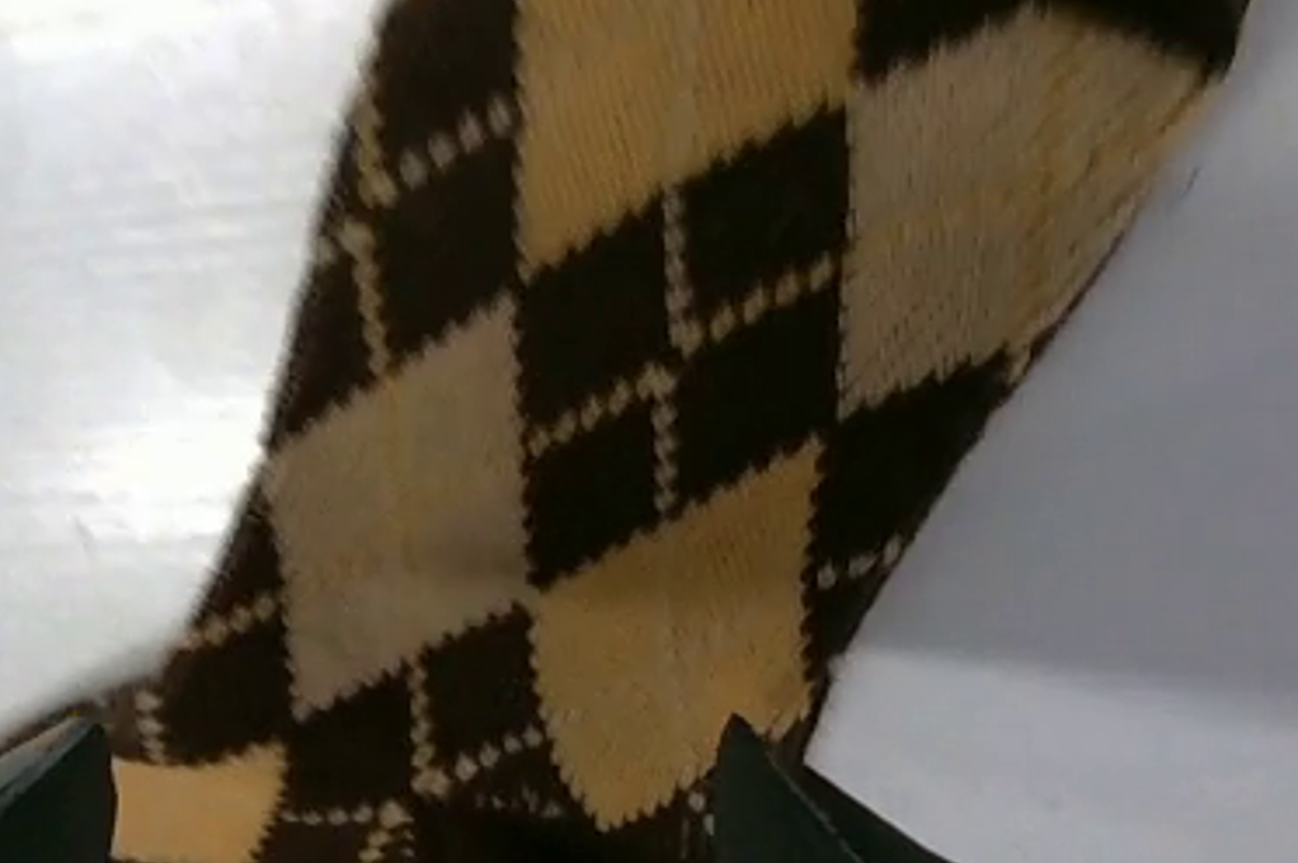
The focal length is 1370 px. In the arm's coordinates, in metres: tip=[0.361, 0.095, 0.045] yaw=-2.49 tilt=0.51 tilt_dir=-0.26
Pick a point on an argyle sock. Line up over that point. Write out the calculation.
Argyle sock: pixel (781, 85)
Where the gripper would land: (478, 654)
Offset right in the picture ≈ 0.030 m
Offset up in the picture ≈ 0.069 m
Picture right, in the arm's axes = (cos(yaw), sin(yaw)) = (cos(-2.49), sin(-2.49)) = (-0.795, -0.606)
Picture up, in the arm's axes = (-sin(yaw), cos(yaw)) = (0.606, -0.795)
Move = offset right × picture right + offset up × picture up = 0.030 × (-0.795, -0.606) + 0.069 × (0.606, -0.795) = (0.018, -0.073) m
New position = tip + move = (0.361, 0.095) + (0.018, -0.073) = (0.379, 0.022) m
Length of the move = √(0.018² + (-0.073)²) = 0.075 m
Lined up before moving (within 0.02 m)? 0.075 ≥ 0.02, so no
